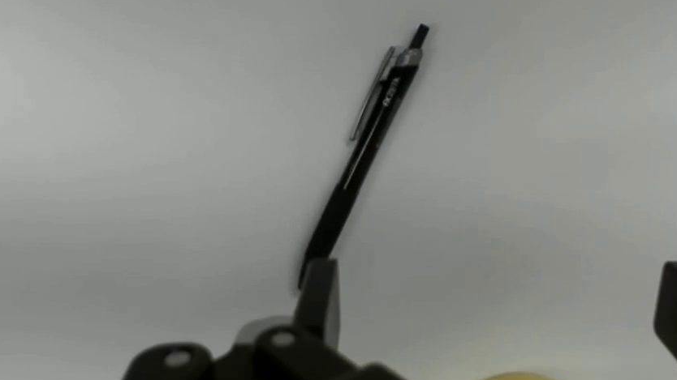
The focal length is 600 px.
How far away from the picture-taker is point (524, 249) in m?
0.29

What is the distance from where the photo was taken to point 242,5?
26.1 centimetres

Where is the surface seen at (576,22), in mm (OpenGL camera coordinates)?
(104, 74, -255)

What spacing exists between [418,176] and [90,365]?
20.1 cm

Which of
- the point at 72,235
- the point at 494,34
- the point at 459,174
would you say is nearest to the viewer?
the point at 494,34

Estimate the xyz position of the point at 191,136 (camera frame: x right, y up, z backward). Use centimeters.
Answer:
(-6.6, 2.4, -28.1)

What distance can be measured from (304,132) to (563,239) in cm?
13.8

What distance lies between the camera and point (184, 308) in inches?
12.25

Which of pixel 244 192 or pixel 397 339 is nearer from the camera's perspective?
pixel 244 192

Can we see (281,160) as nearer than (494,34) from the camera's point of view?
No

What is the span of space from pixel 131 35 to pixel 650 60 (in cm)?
22.9

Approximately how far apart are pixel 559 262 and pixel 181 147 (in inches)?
7.59

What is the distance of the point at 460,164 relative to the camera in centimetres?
27.9

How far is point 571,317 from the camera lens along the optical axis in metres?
0.30

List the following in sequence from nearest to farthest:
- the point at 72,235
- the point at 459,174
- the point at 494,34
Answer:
the point at 494,34, the point at 459,174, the point at 72,235

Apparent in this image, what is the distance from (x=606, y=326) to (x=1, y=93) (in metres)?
0.31

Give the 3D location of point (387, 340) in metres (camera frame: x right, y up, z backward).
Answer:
(0.026, -0.080, -0.312)

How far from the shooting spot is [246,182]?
11.31 inches

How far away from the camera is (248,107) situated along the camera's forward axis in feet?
0.90

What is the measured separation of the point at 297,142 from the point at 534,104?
0.362ft

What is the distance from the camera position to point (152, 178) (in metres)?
0.29

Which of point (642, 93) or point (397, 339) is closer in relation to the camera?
point (642, 93)

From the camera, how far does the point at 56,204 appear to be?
0.969 ft
